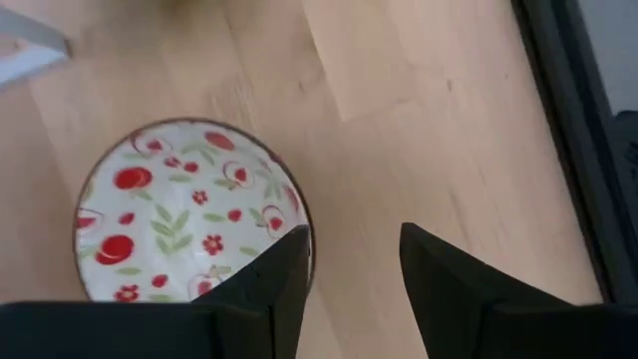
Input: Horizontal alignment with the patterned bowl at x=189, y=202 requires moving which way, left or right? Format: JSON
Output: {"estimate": "left"}
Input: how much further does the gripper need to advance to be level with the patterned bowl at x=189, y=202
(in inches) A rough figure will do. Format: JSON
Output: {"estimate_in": 3}
